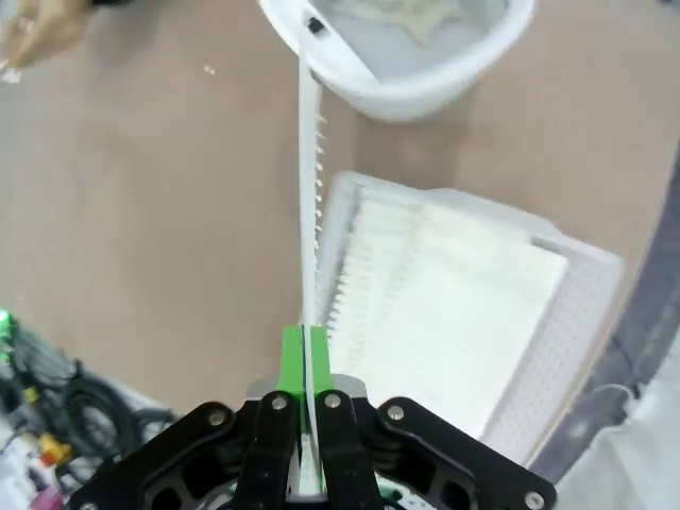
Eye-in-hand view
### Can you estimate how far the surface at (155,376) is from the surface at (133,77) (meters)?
Roughly 0.329 m.

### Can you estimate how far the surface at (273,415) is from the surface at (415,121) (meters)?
Roughly 0.259 m.

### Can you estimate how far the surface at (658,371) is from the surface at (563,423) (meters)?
Roughly 0.450 m.

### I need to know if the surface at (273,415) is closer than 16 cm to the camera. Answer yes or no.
Yes

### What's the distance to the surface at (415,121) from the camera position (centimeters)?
It's 29.0 cm away.

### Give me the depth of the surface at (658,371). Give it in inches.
That's 43.4 in.

